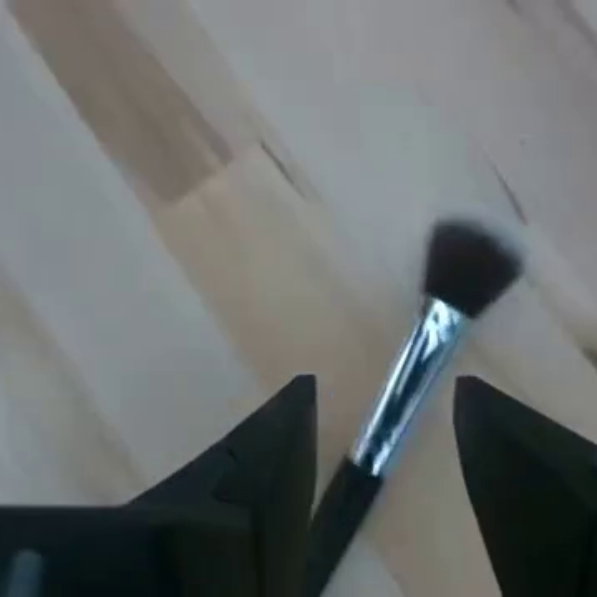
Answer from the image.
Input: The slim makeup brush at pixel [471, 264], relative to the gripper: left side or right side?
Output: Right
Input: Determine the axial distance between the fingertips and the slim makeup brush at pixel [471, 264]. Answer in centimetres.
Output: 4.5 centimetres
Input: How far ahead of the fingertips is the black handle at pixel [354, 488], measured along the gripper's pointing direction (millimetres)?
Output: 23 millimetres
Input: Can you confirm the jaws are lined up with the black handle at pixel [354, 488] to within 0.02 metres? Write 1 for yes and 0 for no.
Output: 0
